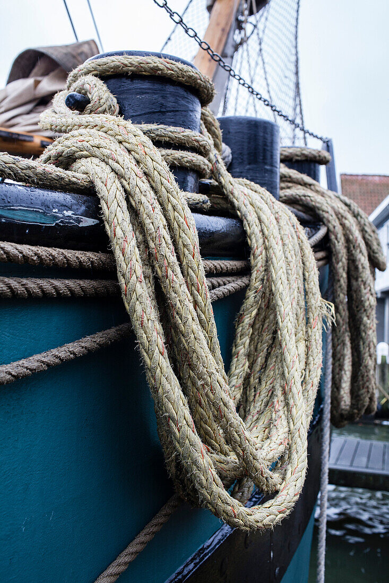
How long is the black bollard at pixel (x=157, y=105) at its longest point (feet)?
1.2
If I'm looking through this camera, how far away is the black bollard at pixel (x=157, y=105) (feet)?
5.9
